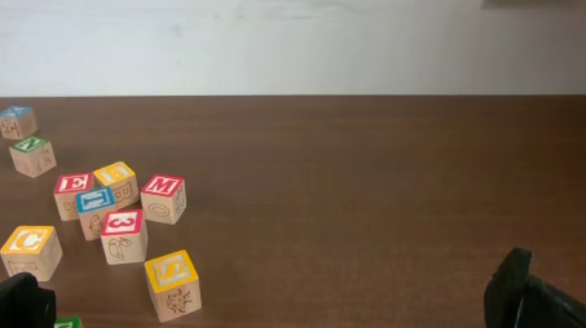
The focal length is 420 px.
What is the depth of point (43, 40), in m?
0.589
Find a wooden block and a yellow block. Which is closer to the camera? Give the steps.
Wooden block: pixel (163, 198), depth ≈ 36.6 cm
Yellow block: pixel (171, 271), depth ≈ 28.6 cm
Depths: 28.6 < 36.6
Closer to the camera: yellow block
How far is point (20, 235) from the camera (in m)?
0.318
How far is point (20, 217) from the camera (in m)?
0.384
